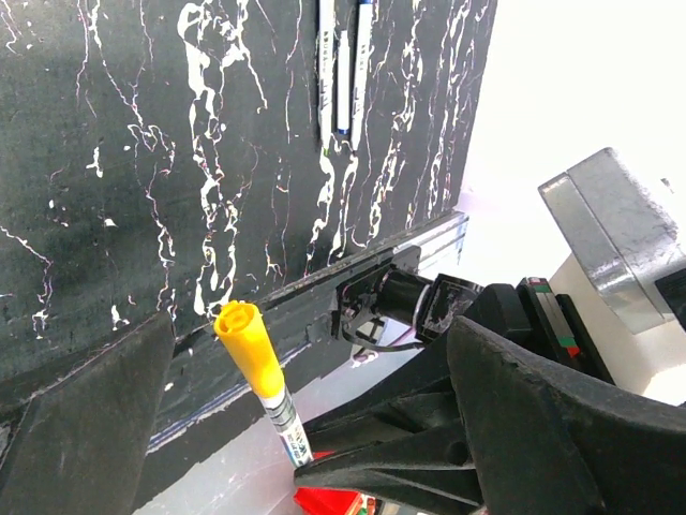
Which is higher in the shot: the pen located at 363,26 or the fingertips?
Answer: the pen located at 363,26
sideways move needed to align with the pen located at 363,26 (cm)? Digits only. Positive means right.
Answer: 4.2
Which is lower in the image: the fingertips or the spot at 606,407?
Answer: the spot at 606,407
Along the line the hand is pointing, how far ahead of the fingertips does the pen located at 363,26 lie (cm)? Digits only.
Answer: 32.1
